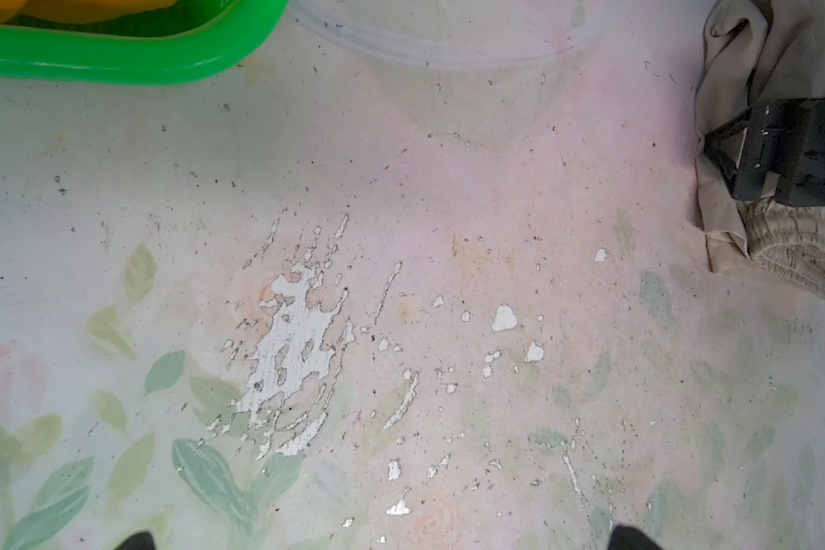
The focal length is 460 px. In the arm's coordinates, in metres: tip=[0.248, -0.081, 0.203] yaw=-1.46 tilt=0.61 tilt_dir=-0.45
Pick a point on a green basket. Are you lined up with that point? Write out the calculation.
Green basket: at (174, 45)
Spot straight below the gripper: (264, 387)
Error right in the picture: about -0.047 m
Error up in the picture: about 0.140 m
Picture right, in the arm's axes = (cos(yaw), sin(yaw)) = (cos(-1.46), sin(-1.46)) = (0.111, -0.994)
Picture up, in the arm's axes = (-sin(yaw), cos(yaw)) = (0.994, 0.111)
Move = error right * picture right + error up * picture up = -0.047 * (0.111, -0.994) + 0.140 * (0.994, 0.111) = (0.134, 0.062) m
New position = tip + move = (0.248, -0.081) + (0.134, 0.062) = (0.382, -0.019) m
Distance to move = sqrt(0.134^2 + 0.062^2) = 0.148 m
Lined up (within 0.02 m)? 0.148 >= 0.02, so no
